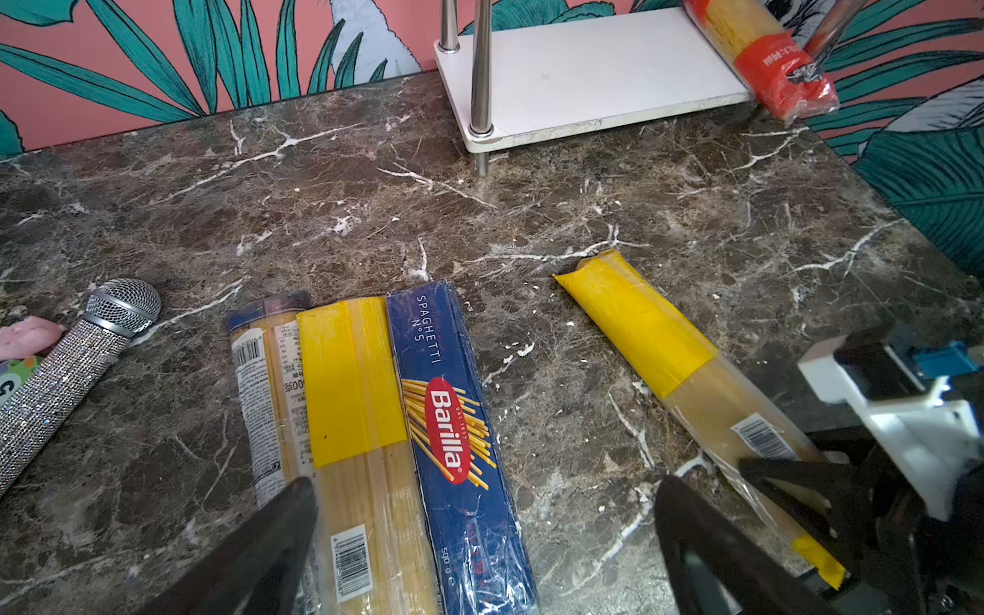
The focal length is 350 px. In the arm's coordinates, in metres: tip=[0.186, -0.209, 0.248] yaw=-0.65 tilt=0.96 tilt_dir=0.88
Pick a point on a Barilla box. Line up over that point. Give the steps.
Barilla box: pixel (479, 556)
Spot straight below the gripper: (463, 497)
Offset right in the image ≈ 0.012 m
Offset up in the image ≈ -0.036 m
Image right, in the arm's axes = (cos(yaw), sin(yaw)) = (cos(-0.65), sin(-0.65)) = (0.796, -0.605)
Image up, in the arm's axes = (-sin(yaw), cos(yaw)) = (0.605, 0.796)
Move = offset right × image right + offset up × image up = 0.012 × (0.796, -0.605) + (-0.036) × (0.605, 0.796) = (-0.012, -0.036) m
Goal = tip + move = (0.186, -0.209) + (-0.012, -0.036) = (0.174, -0.245) m
Distance to move = √((-0.012)² + (-0.036)²) = 0.038 m
Lined up before the move (within 0.02 m)? 0.038 ≥ 0.02, so no
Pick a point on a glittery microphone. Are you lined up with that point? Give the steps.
Glittery microphone: pixel (124, 302)
Spot straight below the gripper: (463, 497)
Offset right in the image ≈ -0.320 m
Offset up in the image ≈ 0.152 m
Image right, in the arm's axes = (cos(yaw), sin(yaw)) = (cos(-0.65), sin(-0.65)) = (0.796, -0.605)
Image up, in the arm's axes = (-sin(yaw), cos(yaw)) = (0.605, 0.796)
Move = offset right × image right + offset up × image up = -0.320 × (0.796, -0.605) + 0.152 × (0.605, 0.796) = (-0.163, 0.315) m
Goal = tip + move = (0.186, -0.209) + (-0.163, 0.315) = (0.023, 0.106) m
Distance to move = √((-0.163)² + 0.315²) = 0.355 m
Lined up (within 0.02 m)? 0.355 ≥ 0.02, so no
